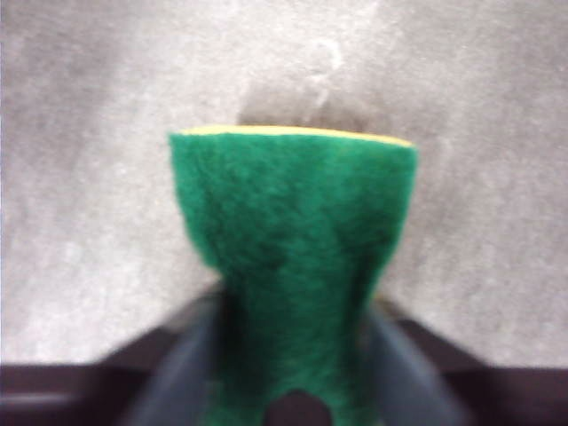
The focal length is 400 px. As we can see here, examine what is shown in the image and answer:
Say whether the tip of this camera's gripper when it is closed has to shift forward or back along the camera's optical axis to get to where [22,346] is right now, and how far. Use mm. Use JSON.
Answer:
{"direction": "forward", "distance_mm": 19}

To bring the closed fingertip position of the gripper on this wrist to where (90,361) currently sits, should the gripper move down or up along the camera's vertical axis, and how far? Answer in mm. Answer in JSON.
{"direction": "down", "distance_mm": 30}

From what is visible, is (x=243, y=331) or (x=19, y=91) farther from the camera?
(x=19, y=91)

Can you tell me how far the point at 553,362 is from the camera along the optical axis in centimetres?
13.0

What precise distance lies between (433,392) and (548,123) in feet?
0.323

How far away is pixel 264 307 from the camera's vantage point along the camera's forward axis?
4.92 inches

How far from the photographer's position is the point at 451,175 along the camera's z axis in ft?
0.433

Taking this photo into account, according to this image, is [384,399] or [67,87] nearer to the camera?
[384,399]

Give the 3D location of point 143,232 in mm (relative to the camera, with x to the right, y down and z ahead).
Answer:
(-54, 8, 146)

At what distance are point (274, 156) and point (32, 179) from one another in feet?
0.312

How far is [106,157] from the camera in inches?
5.78

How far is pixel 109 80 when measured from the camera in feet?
0.479

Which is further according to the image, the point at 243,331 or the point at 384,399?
the point at 243,331

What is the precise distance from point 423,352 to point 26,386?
7.2 centimetres

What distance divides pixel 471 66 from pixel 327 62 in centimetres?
4.7

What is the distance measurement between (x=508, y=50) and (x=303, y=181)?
3.09 inches

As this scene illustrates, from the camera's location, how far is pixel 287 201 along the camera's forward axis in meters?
0.125

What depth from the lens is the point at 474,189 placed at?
0.131 m

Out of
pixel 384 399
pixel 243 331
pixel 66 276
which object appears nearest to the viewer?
pixel 384 399

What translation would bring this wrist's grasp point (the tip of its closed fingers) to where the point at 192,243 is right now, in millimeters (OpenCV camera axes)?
(-35, -15, 8)

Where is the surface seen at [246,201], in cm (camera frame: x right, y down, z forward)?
(-1.5, -0.3, 12.9)

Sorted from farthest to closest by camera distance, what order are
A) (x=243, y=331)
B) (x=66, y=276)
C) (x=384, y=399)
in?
(x=66, y=276) → (x=243, y=331) → (x=384, y=399)

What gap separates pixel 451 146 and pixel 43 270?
0.153m

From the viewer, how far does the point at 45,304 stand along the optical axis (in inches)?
5.95

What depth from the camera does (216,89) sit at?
141 millimetres

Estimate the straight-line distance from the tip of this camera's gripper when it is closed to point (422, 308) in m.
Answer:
0.045

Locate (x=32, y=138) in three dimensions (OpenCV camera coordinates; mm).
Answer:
(-97, -28, 150)
